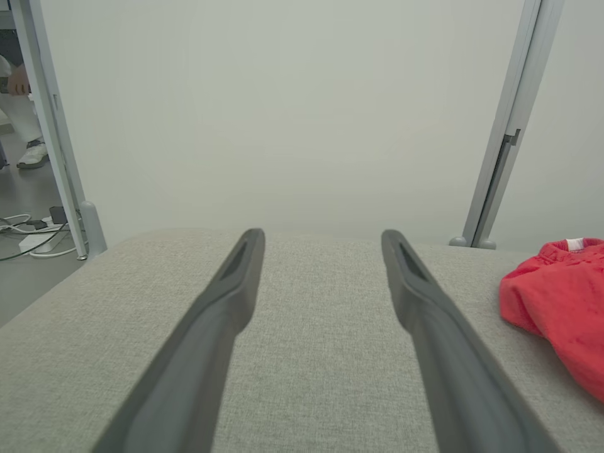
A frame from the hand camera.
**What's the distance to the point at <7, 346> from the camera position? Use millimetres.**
286 mm.

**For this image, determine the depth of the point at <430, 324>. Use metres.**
0.067 m.

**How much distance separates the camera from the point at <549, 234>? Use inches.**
26.2 in.

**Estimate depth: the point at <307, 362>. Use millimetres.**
251 mm.

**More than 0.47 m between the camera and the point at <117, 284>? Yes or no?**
No.

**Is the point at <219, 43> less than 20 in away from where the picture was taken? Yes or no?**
No.

